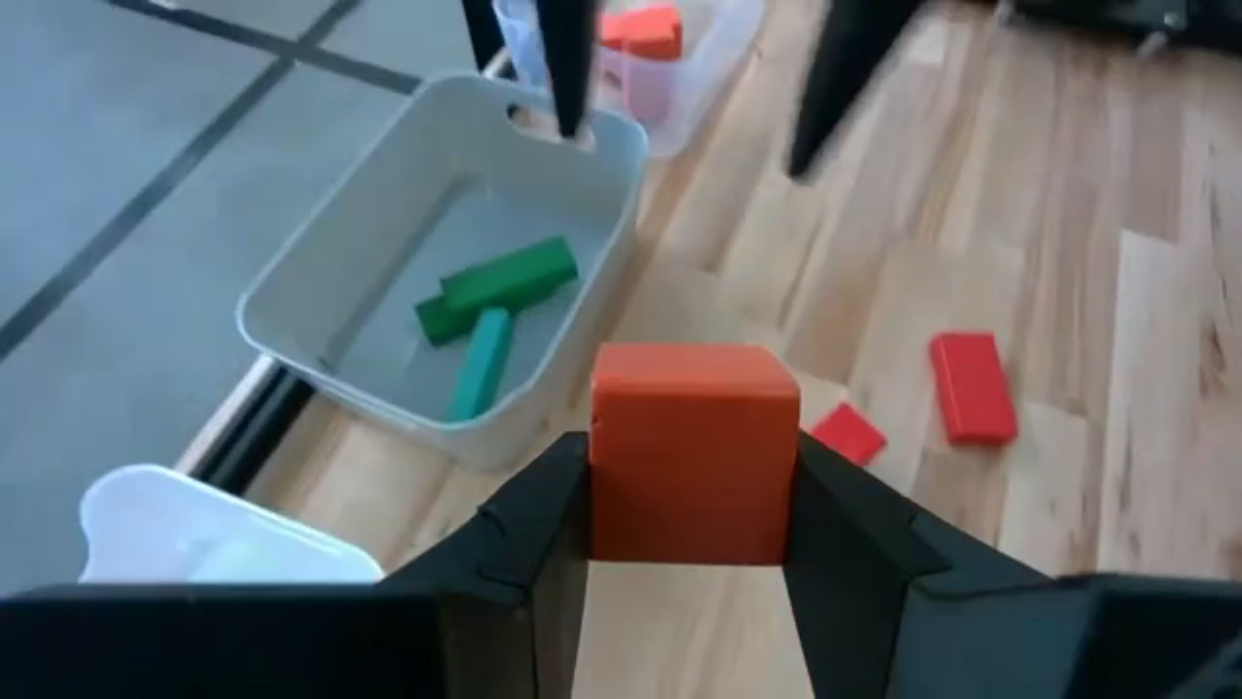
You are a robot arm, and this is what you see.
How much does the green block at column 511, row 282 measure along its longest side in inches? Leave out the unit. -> 2.9
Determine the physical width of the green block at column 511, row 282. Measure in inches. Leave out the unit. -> 1.2
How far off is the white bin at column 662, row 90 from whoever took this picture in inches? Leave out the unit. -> 14.8
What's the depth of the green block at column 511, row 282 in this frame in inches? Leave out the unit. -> 13.8
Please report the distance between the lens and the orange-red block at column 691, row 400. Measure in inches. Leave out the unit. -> 3.6
